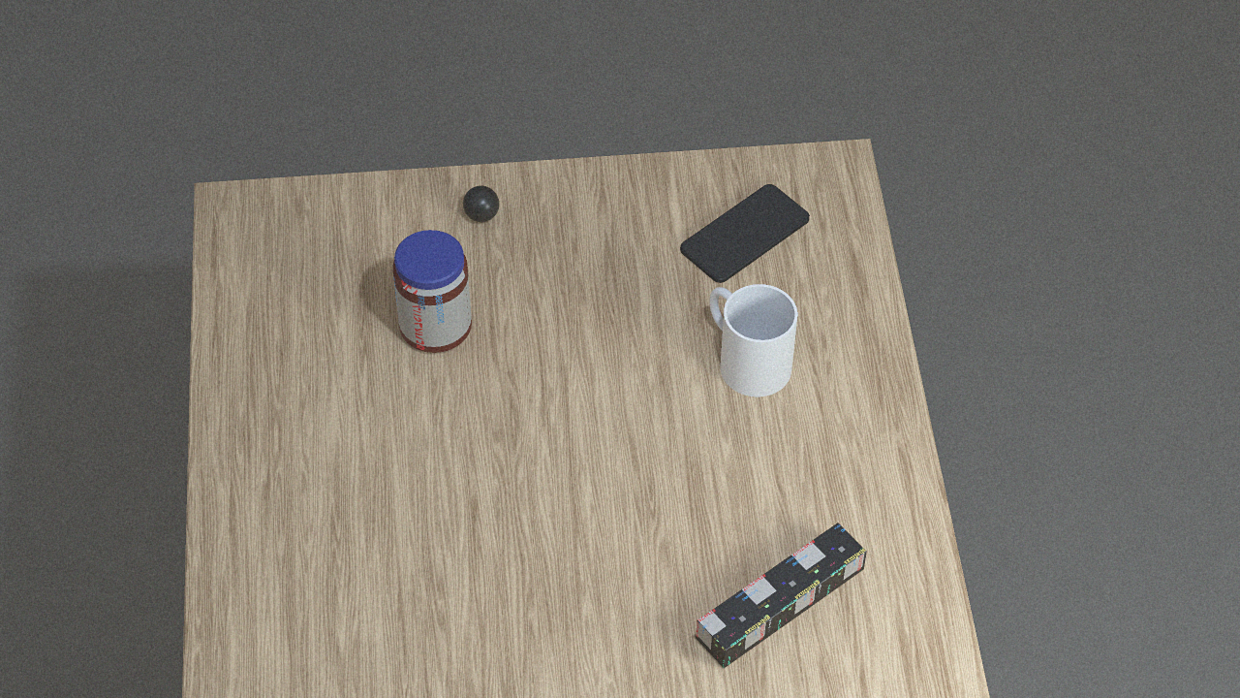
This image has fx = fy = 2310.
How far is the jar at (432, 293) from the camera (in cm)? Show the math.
Physical size ≈ 14.0 cm
Edge pixels: (426, 231), (439, 351)
Size in the image = √((439 − 426)² + (351 − 231)²) = 121 px
Depth = focal length × physical size / size in the image = 2310 × 14.0 / 121 = 267.3 cm
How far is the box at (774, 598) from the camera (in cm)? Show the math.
Physical size ≈ 19.8 cm
Edge pixels: (705, 648), (856, 541)
Size in the image = √((856 − 705)² + (648 − 541)²) = 185 px
Depth = focal length × physical size / size in the image = 2310 × 19.8 / 185 = 247.2 cm
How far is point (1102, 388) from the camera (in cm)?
341.3
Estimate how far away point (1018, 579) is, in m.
3.213
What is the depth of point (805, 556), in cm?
238.7
